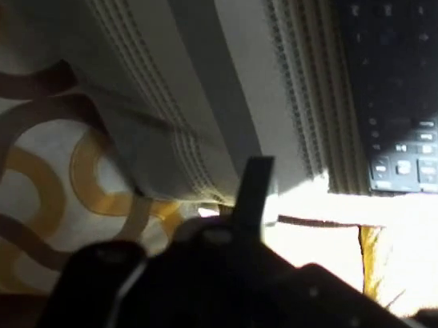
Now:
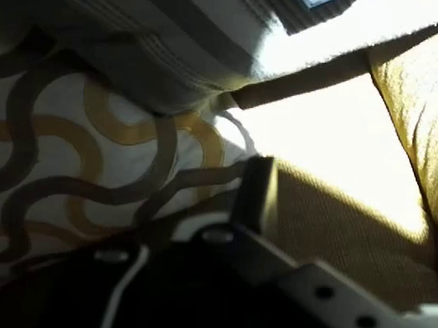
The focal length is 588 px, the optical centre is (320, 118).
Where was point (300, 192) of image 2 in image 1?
hidden
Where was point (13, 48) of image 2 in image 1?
[30, 73]
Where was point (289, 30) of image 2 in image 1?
[331, 189]
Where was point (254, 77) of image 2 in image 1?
hidden
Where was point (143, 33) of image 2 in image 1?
[184, 132]
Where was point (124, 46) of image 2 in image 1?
[155, 132]
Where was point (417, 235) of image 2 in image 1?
out of view
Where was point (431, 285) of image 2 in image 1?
out of view
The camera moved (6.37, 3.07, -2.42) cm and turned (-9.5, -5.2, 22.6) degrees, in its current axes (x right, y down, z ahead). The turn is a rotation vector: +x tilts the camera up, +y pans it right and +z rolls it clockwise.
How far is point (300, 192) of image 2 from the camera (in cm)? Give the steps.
Match in image 1: hidden, so can't triangulate
Depth ≈ 61.0 cm
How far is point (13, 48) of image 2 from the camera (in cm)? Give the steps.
Match in image 1: (30, 73)
Lens distortion: small
Corrected for the turn = (30, 73) rotated by (9.5, 5.2, -22.6) degrees = (76, 82)
Disparity in x = 76 − 13 = 63 px
Pixels from centre = 76 − 320 = -244 px
Depth = (focal length × move right − pixels from centre × move ahead) / disparity = (588 × 6.37 − (-244) × (-2.42)) / 63 = (3745.56 − 590.48) / 63 = 3155.08 / 63 = 50.1 cm
